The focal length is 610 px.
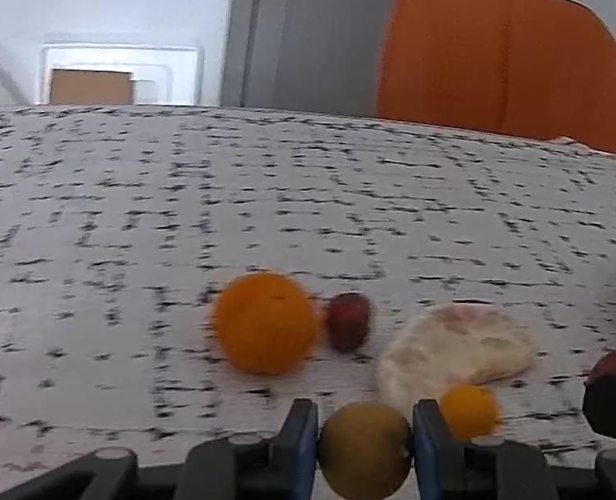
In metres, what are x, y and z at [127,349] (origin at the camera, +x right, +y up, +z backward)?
(-0.076, -0.041, -0.246)

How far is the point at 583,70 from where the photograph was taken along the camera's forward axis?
0.85m

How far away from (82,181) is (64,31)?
1.42 meters

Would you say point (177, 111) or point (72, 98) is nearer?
point (177, 111)

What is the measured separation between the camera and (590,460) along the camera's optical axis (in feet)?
0.71

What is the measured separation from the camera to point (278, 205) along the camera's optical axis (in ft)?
1.22

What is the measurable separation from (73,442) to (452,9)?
2.499 feet

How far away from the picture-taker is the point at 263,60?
1.69m

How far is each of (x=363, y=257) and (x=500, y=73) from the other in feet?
2.07

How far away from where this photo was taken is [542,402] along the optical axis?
0.811 ft

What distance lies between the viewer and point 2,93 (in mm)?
1448

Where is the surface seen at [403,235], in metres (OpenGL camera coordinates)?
(0.056, 0.009, -0.356)

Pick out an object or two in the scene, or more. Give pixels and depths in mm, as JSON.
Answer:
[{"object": "patterned cloth", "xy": [64, 230], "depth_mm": 317}, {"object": "round olive-brown fruit", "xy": [363, 451], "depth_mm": 125}, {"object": "orange chair", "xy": [509, 67], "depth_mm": 851}, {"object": "small orange fruit", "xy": [468, 412], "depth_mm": 212}]

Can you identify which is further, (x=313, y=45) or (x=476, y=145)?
(x=313, y=45)

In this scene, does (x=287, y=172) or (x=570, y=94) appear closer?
(x=287, y=172)

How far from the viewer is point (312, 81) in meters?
1.74

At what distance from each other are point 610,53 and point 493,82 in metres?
0.21

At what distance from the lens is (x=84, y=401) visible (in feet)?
0.71
